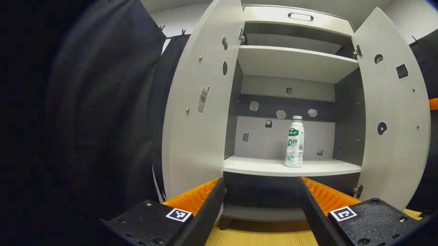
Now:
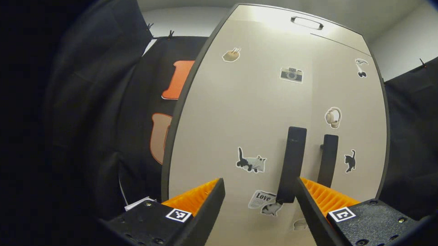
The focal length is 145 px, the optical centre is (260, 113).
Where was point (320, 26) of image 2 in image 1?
[311, 18]
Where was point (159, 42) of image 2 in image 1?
[174, 41]
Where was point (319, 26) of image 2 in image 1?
[310, 18]
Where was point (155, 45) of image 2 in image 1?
[171, 44]
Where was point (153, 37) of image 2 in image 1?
[166, 37]
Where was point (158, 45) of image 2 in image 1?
[174, 44]
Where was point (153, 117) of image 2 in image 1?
hidden
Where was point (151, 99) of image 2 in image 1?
hidden
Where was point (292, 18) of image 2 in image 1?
[289, 14]
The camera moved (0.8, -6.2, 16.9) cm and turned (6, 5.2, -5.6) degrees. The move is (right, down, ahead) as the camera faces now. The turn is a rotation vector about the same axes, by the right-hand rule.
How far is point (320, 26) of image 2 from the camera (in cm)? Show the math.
In image 1: (311, 18)
Lens distortion: too large to triangulate
Depth ≈ 36.0 cm
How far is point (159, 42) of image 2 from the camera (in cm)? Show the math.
In image 1: (174, 41)
Lens distortion: too large to triangulate
Depth ≈ 78.7 cm
